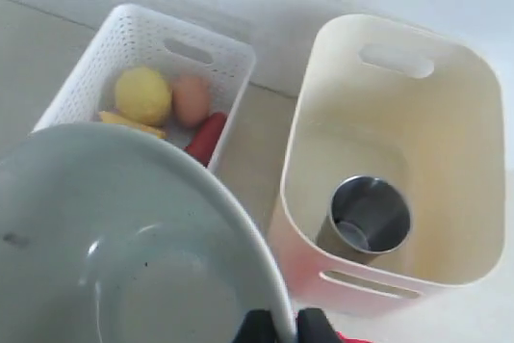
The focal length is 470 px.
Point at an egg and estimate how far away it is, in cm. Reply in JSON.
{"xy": [191, 89], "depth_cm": 50.0}
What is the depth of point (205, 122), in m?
0.505
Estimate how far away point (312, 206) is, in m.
0.507
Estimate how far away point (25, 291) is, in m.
0.158
